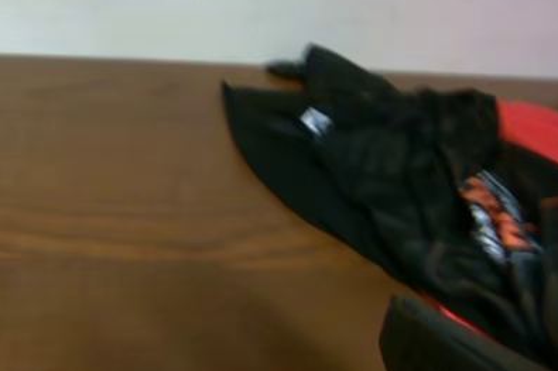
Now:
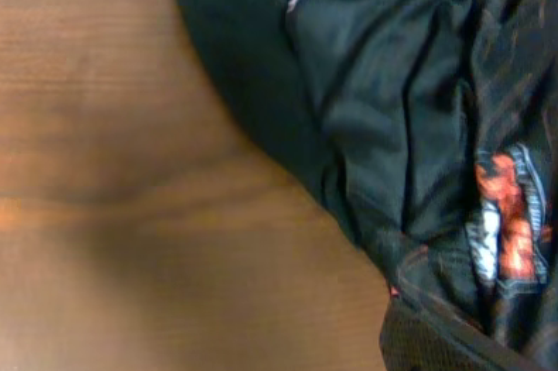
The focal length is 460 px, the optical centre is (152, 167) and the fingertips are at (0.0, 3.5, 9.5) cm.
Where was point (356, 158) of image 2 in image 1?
[380, 208]
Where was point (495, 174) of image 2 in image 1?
[471, 188]
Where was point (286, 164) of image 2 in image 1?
[330, 228]
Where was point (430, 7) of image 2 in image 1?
[403, 127]
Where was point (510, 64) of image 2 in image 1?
[465, 142]
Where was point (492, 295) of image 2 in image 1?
[507, 271]
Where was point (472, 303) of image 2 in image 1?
[495, 283]
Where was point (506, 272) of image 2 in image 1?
[509, 249]
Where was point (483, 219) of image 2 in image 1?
[476, 216]
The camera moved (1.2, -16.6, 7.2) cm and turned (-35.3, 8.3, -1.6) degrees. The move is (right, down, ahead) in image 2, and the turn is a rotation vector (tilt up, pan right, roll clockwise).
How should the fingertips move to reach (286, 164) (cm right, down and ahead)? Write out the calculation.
Same point in image 1: (330, 228)
Lens distortion: small
Corrected for the turn = (330, 228) rotated by (35.3, -8.3, 1.6) degrees = (273, -66)
Disparity in y = -66 - 164 = -230 px
Pixels from centre = -66 - 167 = -233 px
Depth = (focal length · move down - pixels from centre · move ahead) / disparity = (460 · (-16.6) - (-233) · 7.2) / (-230) = (-7636 - (-1677.6)) / (-230) = -5958.4 / (-230) = 25.9 cm
Right of the camera = (x - centre x) · depth / focal length = (286 - 152) · 25.9 / 460 = 7.5 cm
Down from the camera = (y - centre y) · depth / focal length = (164 - 167) · 25.9 / 460 = -0.2 cm
Offset = (right, down, depth) - fingertips = (7.5, -0.2, 25.9) - (0.0, 3.5, 9.5) = (7.5, -3.7, 16.4) cm
If I closed now, would that point be between the fingertips? no
